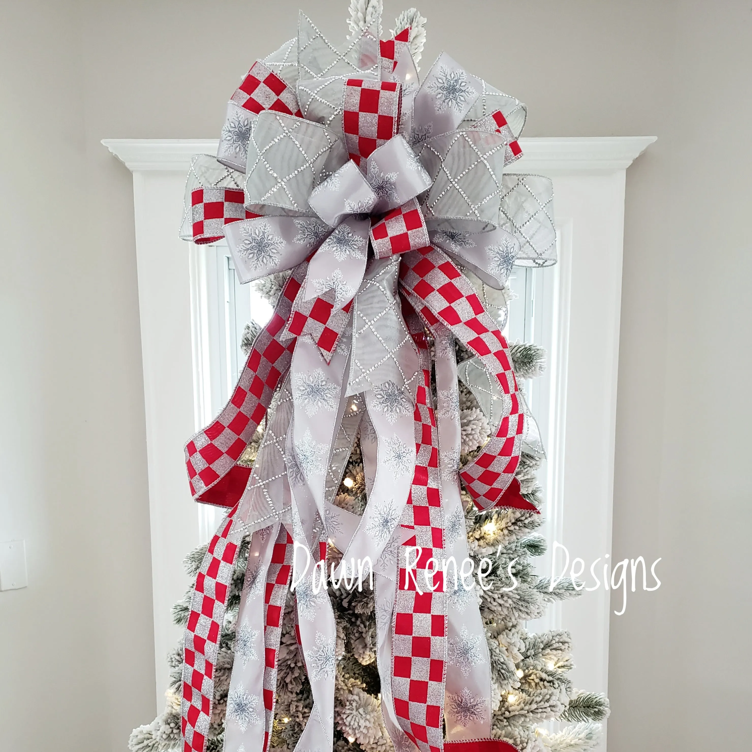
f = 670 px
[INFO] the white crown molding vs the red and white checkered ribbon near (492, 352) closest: red and white checkered ribbon
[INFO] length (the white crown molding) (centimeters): 97.7
